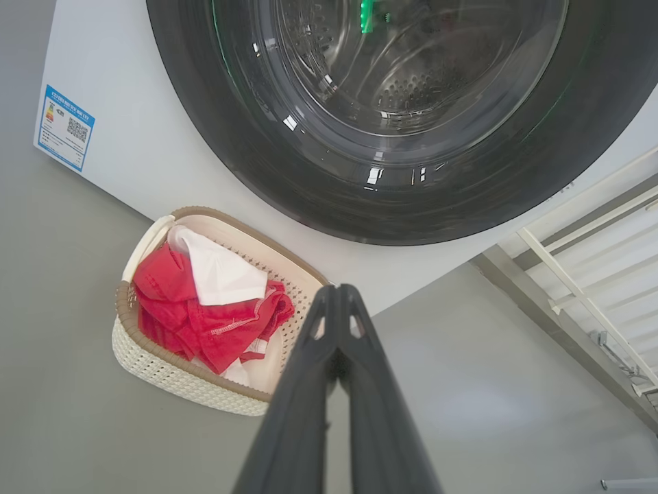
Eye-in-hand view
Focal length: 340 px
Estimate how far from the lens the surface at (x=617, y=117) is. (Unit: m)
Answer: 0.32 m.
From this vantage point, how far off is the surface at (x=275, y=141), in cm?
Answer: 43 cm.
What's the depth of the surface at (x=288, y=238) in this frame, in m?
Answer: 0.53 m.
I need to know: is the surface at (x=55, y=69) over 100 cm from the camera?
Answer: No.
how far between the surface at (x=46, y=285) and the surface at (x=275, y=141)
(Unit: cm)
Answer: 34 cm.
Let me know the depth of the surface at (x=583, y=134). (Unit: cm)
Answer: 34 cm.
